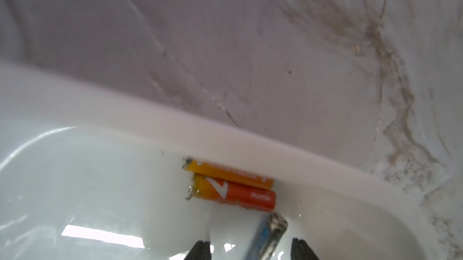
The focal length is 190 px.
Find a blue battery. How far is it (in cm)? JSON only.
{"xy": [262, 255], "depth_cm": 10.9}
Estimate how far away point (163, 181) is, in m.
0.09
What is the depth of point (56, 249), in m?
0.08
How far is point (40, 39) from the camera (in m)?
0.07
